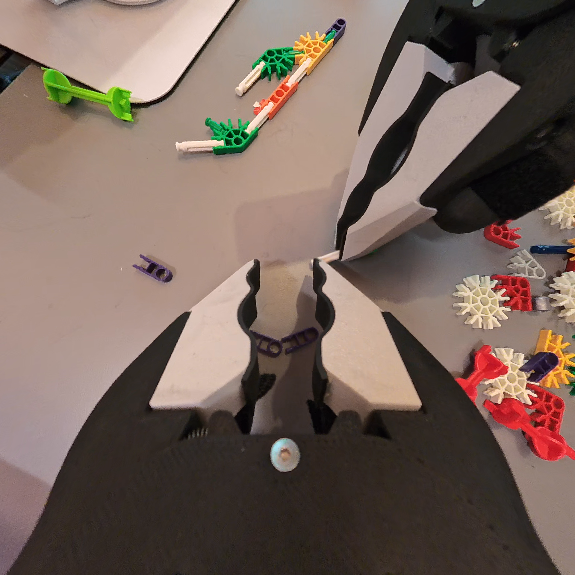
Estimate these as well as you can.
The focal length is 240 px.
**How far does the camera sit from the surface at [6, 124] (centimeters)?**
Around 17.2 centimetres.

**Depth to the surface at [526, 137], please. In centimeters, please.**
Around 7.1 centimetres.

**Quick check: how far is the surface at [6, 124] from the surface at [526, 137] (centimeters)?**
Around 29.8 centimetres.

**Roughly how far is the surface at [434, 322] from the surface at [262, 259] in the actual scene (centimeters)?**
Around 12.8 centimetres.

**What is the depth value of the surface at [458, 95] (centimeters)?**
Around 8.7 centimetres.

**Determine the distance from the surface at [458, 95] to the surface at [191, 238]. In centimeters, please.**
Around 15.5 centimetres.

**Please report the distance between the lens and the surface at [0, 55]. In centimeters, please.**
Around 18.2 centimetres.

